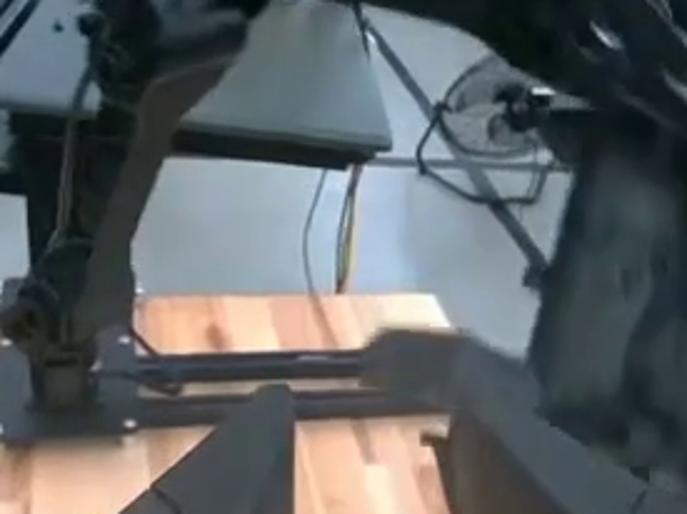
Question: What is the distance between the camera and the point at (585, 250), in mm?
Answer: 298 millimeters

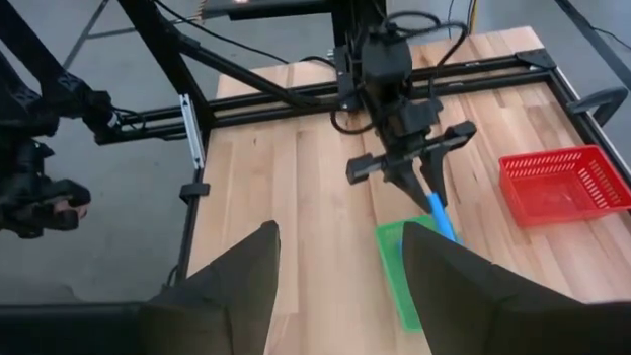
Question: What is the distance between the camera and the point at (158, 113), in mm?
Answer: 766 millimeters

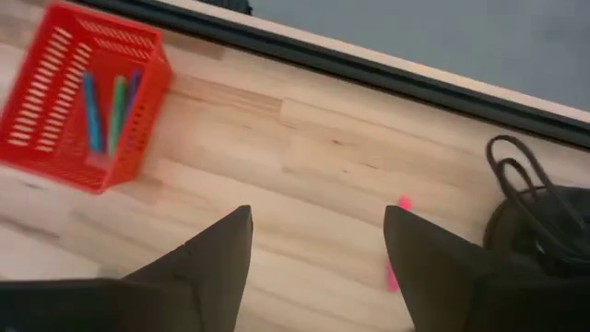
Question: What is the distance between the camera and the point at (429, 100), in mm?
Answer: 298 millimeters

